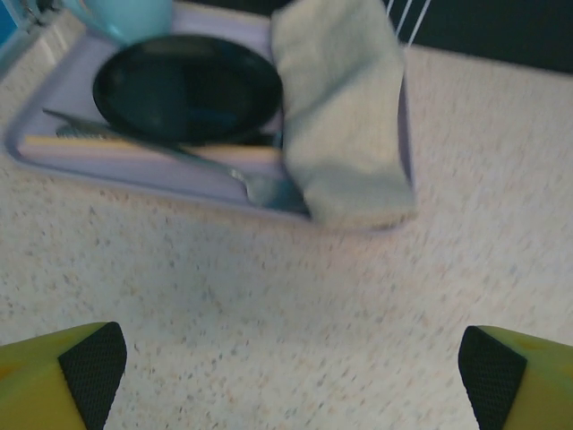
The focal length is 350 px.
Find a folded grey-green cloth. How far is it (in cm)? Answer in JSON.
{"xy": [345, 107], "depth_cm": 26.3}
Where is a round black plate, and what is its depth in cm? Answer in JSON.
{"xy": [188, 90], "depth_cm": 29.3}
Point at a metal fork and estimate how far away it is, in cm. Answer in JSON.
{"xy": [179, 154], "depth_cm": 25.6}
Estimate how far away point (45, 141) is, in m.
0.254
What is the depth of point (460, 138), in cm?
32.8
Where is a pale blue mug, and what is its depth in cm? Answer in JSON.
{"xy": [125, 16], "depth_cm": 29.3}
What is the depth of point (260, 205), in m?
0.249
